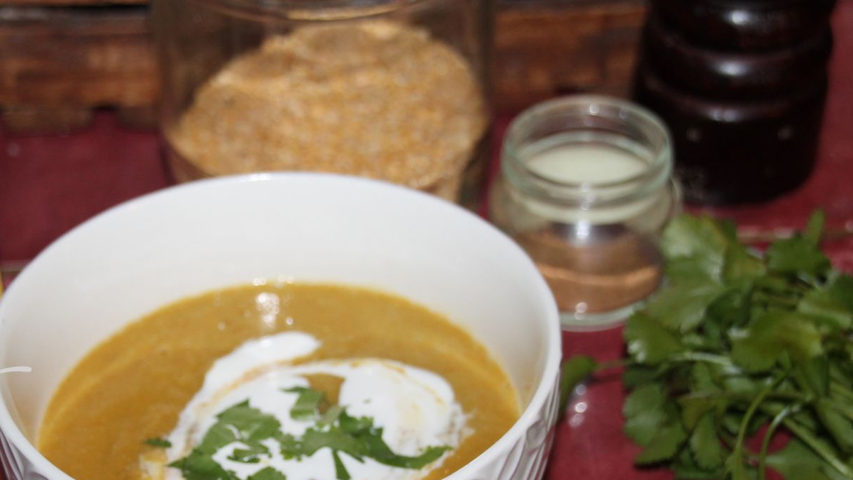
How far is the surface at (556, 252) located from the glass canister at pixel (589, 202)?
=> Around 2.5 centimeters
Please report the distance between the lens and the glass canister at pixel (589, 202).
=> Around 59.6 centimeters
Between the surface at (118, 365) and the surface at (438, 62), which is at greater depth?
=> The surface at (438, 62)
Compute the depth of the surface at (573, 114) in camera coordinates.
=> Around 63.4 centimeters
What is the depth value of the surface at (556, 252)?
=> Around 61.4 centimeters
